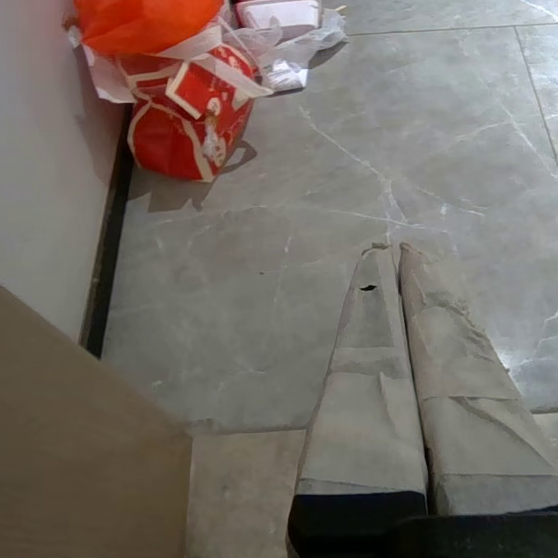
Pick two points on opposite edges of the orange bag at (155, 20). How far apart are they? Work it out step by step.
Real span: about 18.3 cm
Endpoints: (78, 20), (211, 20)
Apparent span = 211 - 78 = 133 px
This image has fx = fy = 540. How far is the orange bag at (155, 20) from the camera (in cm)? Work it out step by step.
Distance from the camera = focal length * real span / apparent span = 540 * 18.3 / 133 = 74.3 cm
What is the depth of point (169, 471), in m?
0.636
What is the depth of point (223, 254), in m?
0.887
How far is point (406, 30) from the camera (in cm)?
114.3
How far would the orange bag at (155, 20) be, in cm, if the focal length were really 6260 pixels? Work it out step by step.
Distance from the camera = focal length * real span / apparent span = 6260 * 18.3 / 133 = 861.3 cm
